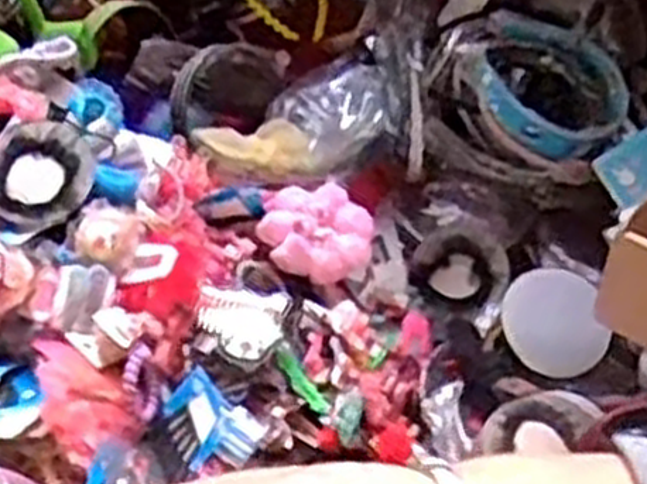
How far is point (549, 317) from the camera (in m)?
0.929
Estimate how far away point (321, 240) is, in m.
0.949
